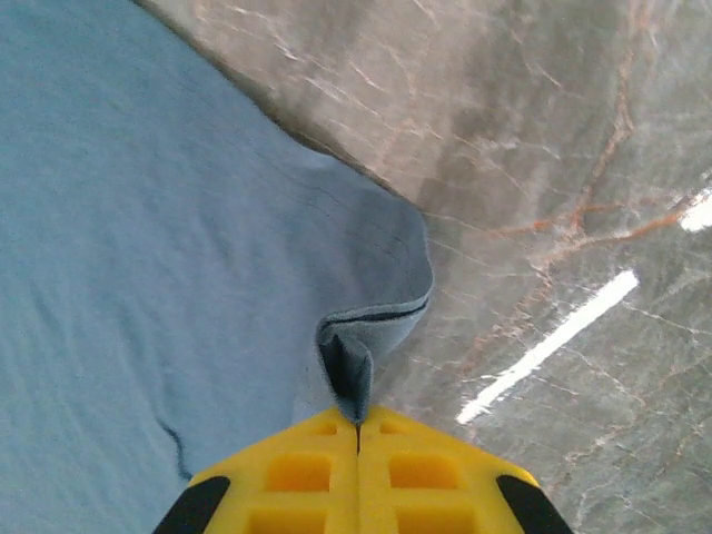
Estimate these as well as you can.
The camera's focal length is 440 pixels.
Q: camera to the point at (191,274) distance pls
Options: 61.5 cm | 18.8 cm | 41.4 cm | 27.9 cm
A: 18.8 cm
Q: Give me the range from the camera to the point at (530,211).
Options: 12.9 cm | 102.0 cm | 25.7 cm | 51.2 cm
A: 12.9 cm
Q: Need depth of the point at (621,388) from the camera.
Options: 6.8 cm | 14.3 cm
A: 14.3 cm
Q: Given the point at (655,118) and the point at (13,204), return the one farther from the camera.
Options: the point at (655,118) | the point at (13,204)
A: the point at (13,204)
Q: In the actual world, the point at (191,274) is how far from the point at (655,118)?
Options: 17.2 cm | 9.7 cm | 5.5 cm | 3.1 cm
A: 17.2 cm
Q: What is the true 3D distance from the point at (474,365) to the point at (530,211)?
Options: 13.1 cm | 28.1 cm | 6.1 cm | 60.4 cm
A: 6.1 cm
